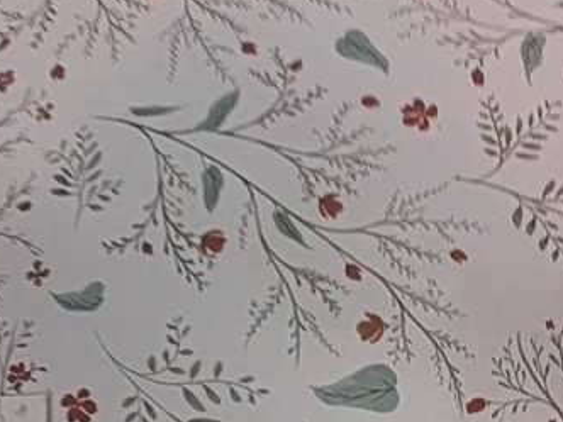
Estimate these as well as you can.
<question>How far does the spot at (63, 292) lie from the point of view of this shot?
A) 43.2 cm
B) 25.2 cm
C) 74.2 cm
D) 127.2 cm</question>
<answer>B</answer>
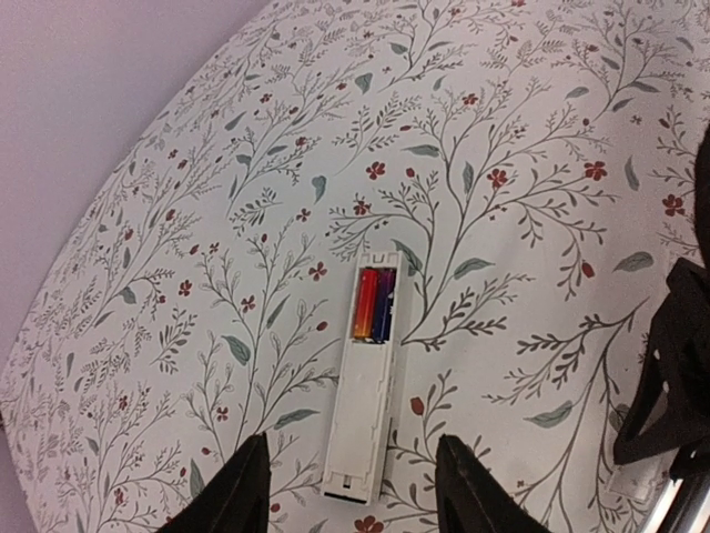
<question>How far does the spot at (505, 215) lie from the point of view of this shot?
A) 41.6 cm
B) 23.7 cm
C) 127.4 cm
D) 72.8 cm</question>
<answer>B</answer>
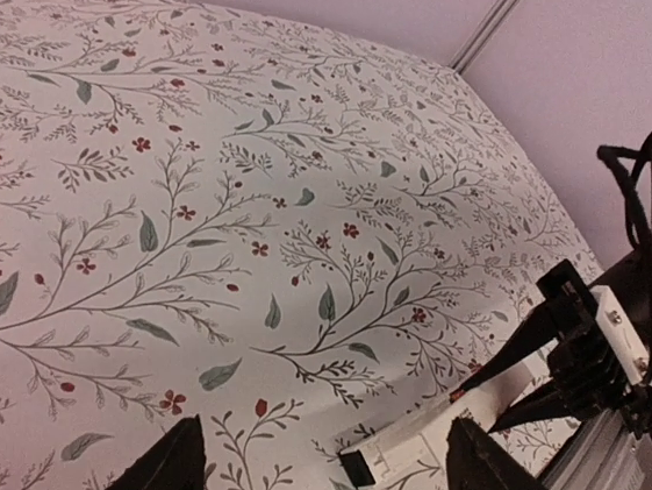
<question>How far does the spot at (120, 342) lie from the point of view of this shot?
A) 21.0 cm
B) 34.5 cm</question>
<answer>A</answer>
